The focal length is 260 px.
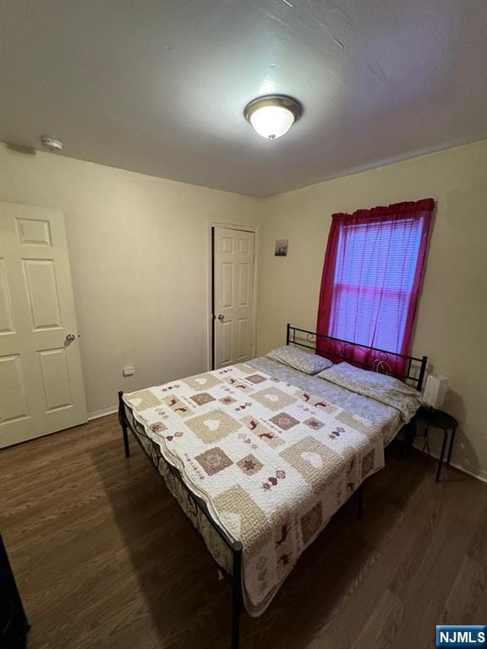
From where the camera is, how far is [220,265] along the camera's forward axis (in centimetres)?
343

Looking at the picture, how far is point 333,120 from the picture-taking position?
5.42 ft

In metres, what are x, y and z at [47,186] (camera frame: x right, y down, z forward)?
(-1.69, -1.20, 2.25)

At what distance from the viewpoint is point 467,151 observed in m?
1.94

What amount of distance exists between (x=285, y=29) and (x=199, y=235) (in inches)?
88.8

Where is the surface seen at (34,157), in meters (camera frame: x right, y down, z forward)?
(-1.74, -1.39, 2.16)

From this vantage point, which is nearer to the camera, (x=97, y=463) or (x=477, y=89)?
(x=477, y=89)

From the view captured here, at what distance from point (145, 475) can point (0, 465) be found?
1.21m

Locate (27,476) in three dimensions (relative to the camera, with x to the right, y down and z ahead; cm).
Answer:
(-168, 118, 202)

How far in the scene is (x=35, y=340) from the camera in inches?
91.3

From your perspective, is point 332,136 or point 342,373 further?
point 342,373

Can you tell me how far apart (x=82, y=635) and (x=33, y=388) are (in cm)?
188

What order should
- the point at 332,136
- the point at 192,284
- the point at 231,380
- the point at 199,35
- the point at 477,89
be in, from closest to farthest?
the point at 199,35 → the point at 477,89 → the point at 332,136 → the point at 231,380 → the point at 192,284

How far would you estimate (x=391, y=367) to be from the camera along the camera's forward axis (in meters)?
2.45

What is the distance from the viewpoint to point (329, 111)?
1.56 metres

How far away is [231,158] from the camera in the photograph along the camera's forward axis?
7.45 feet

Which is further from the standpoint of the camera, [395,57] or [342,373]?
[342,373]

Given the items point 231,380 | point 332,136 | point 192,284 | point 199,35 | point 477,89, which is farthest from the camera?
point 192,284

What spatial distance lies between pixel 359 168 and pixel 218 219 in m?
1.65

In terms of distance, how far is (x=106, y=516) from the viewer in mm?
1708

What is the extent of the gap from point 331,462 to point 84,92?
8.01ft

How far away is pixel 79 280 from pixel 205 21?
7.33ft

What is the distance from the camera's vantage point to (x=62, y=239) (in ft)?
7.56
